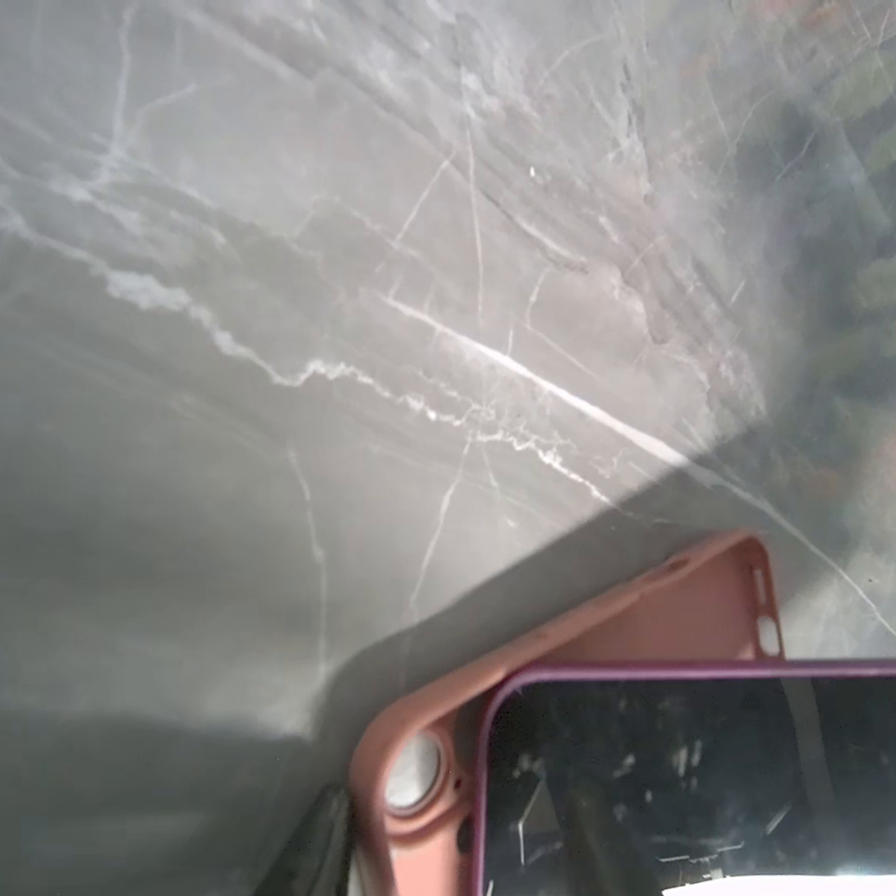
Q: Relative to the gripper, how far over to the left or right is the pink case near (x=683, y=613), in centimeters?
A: 6.7 centimeters to the right
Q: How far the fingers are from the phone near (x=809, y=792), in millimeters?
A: 89 millimeters
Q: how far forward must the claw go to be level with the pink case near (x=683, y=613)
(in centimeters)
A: 6.8 centimeters
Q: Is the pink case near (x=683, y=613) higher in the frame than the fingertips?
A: yes
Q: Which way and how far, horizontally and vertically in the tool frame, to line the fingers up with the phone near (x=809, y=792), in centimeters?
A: 8.2 centimeters to the right; 2.6 centimeters down
